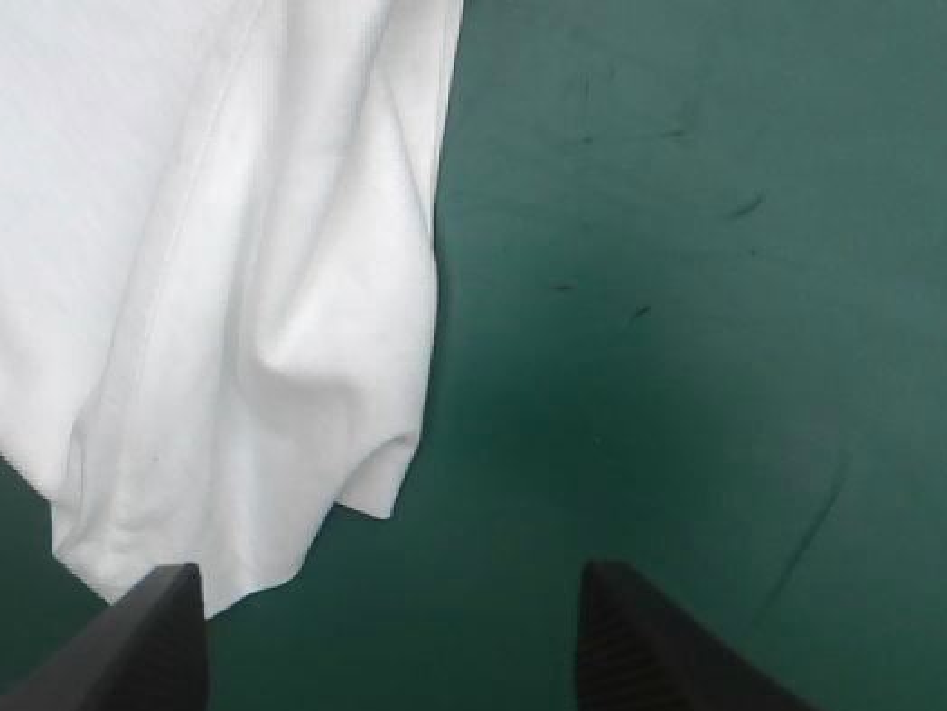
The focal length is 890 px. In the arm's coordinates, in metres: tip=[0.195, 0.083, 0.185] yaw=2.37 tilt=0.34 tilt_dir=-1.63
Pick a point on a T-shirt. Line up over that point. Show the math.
T-shirt: pixel (132, 225)
Going straight down, the gripper lands at: (475, 477)
Error right in the picture ~ -0.091 m
Error up in the picture ~ 0.063 m
Picture right, in the arm's axes = (cos(yaw), sin(yaw)) = (cos(2.37), sin(2.37)) = (-0.717, 0.697)
Picture up, in the arm's axes = (-sin(yaw), cos(yaw)) = (-0.697, -0.717)
Move = error right * picture right + error up * picture up = -0.091 * (-0.717, 0.697) + 0.063 * (-0.697, -0.717) = (0.021, -0.109) m
New position = tip + move = (0.195, 0.083) + (0.021, -0.109) = (0.216, -0.026) m
Distance to move = sqrt(0.021**2 + (-0.109)**2) = 0.111 m
Lined up already (within 0.02 m)? 0.111 >= 0.02, so no
